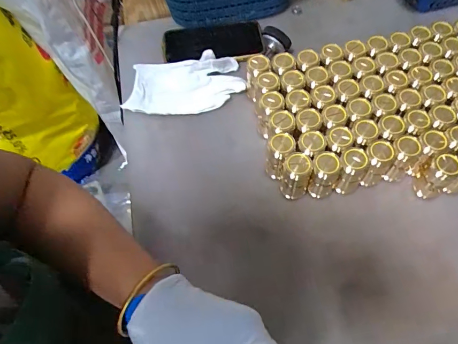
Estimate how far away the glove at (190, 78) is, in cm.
51.7
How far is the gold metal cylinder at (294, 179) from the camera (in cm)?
42.5
